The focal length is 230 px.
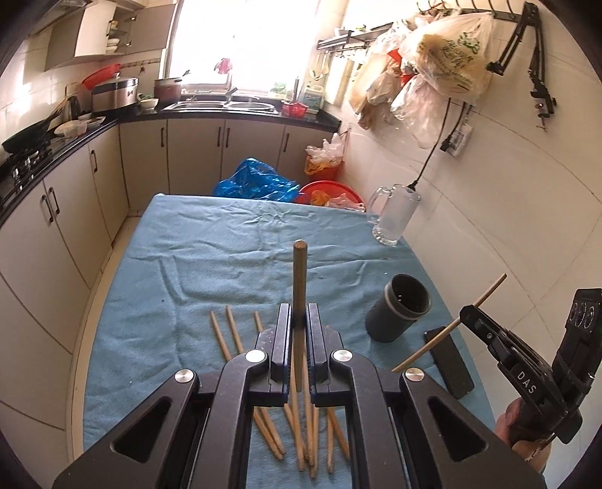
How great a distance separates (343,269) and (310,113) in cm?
151.8

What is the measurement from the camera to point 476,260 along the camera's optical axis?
0.498 meters

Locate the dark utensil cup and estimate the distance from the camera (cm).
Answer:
[399, 309], 30.9 cm

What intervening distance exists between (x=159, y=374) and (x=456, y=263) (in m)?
0.743

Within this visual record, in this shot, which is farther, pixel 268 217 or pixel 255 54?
pixel 255 54

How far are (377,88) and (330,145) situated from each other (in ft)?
1.458

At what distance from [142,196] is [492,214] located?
1867mm

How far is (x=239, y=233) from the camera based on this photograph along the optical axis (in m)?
0.485

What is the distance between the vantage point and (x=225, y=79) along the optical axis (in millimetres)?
1398

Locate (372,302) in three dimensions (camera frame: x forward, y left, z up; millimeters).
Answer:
(427, -143, -100)

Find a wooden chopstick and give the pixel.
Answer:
[300,286]

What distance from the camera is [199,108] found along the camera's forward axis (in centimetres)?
114.3

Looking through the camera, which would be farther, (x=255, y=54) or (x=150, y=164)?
(x=255, y=54)

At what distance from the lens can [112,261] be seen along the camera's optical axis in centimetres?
109.9

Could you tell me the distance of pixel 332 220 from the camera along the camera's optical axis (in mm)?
608

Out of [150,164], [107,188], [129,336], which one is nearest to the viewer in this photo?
[129,336]

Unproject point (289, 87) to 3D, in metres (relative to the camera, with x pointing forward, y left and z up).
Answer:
(1.515, 0.074, 1.301)

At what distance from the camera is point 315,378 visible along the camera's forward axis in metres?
0.070

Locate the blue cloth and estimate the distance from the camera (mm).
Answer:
(211,256), 418 mm

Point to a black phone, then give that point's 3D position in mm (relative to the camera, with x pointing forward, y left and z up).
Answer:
(450, 361), at (342, -294, -216)

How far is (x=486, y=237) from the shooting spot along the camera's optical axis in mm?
468
